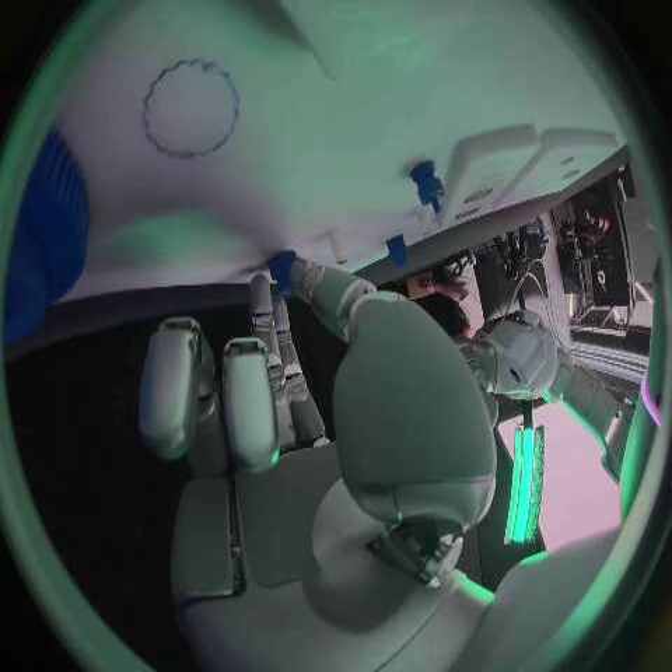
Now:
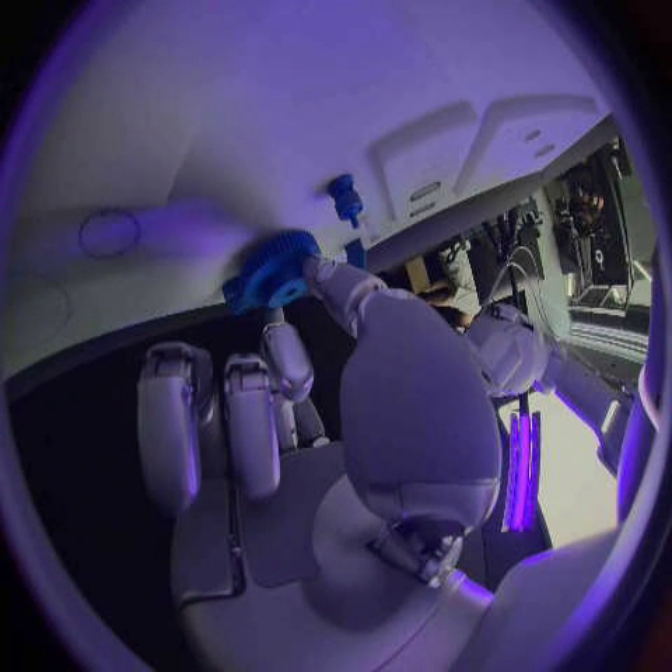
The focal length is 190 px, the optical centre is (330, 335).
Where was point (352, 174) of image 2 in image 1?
[435, 162]
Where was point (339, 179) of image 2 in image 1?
[424, 165]
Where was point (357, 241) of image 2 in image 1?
[400, 237]
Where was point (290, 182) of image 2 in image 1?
[395, 150]
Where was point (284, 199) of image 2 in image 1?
[378, 168]
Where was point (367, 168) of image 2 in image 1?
[450, 161]
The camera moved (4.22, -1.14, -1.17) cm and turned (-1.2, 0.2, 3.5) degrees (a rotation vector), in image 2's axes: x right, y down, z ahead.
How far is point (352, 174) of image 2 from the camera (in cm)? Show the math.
In image 1: (435, 162)
Lens distortion: too large to triangulate
Depth ~ 8.8 cm
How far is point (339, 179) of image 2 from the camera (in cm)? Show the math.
In image 1: (424, 165)
Lens distortion: too large to triangulate
Depth ~ 8.7 cm
